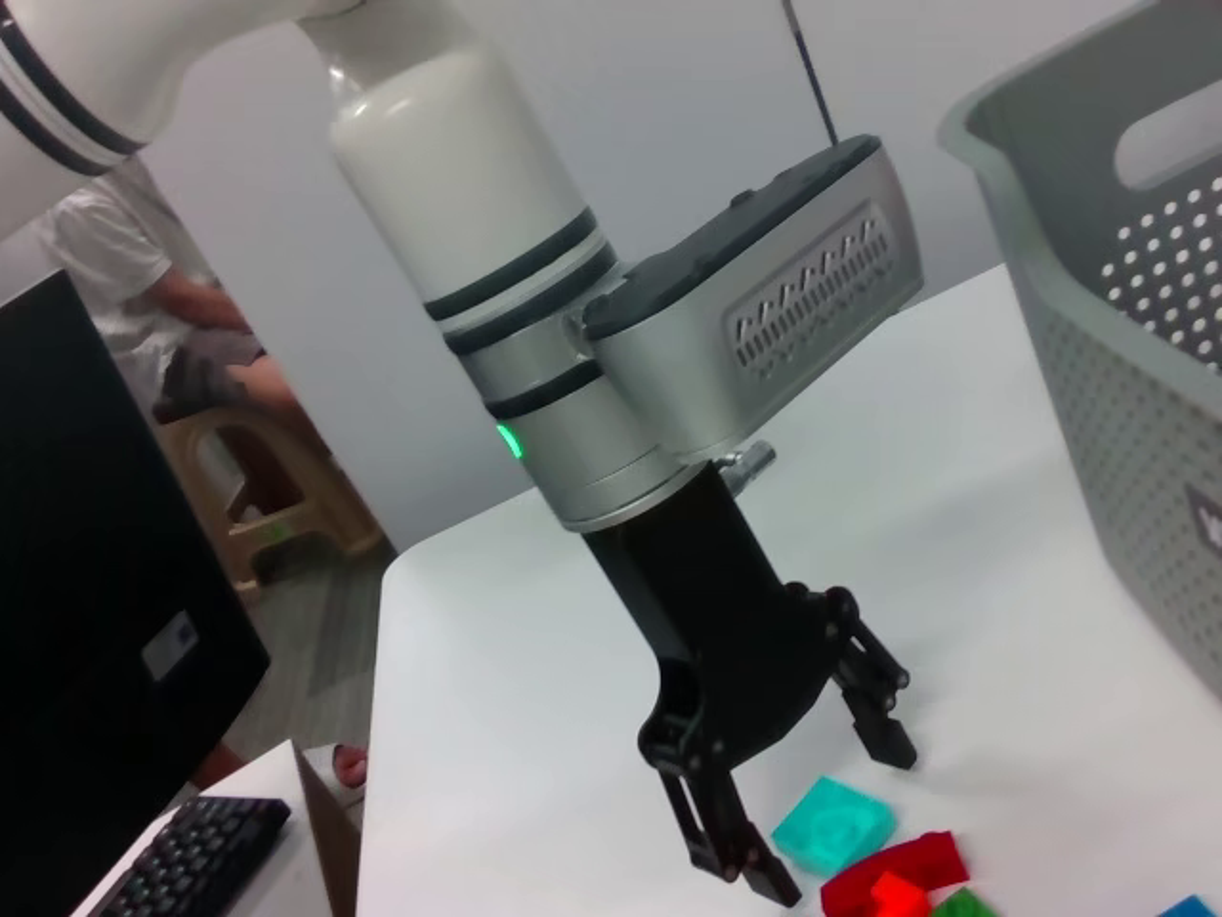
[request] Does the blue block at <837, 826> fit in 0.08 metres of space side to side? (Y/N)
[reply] Y
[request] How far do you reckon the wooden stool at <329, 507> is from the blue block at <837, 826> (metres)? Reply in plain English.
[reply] About 2.282 metres apart.
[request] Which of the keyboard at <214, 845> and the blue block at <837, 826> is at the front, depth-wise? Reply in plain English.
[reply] The blue block sits closer.
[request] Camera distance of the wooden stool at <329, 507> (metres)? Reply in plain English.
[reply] Looks like 2.568 metres.
